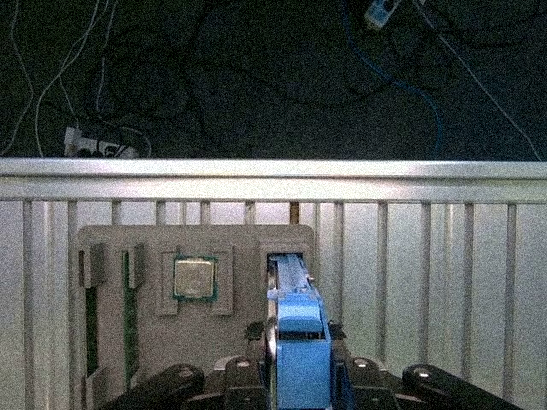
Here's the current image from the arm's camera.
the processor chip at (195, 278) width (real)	1.4in
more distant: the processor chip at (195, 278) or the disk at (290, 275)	the processor chip
